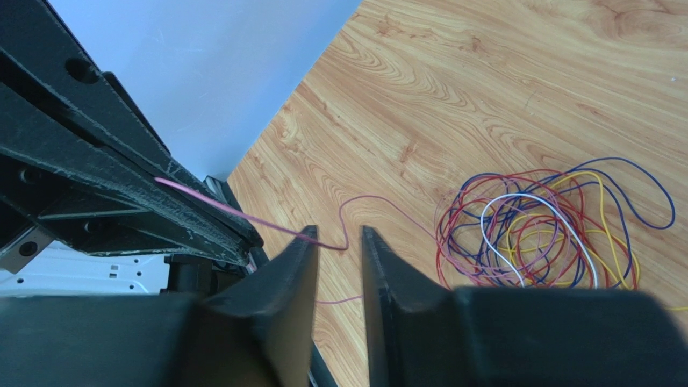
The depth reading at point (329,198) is 56 centimetres.
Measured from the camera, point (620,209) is 32 centimetres away.
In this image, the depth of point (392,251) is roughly 11 centimetres.
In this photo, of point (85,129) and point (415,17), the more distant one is point (415,17).
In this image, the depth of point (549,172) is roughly 38 centimetres.
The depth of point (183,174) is 12 centimetres.
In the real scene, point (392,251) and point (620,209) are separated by 33 centimetres, point to point.
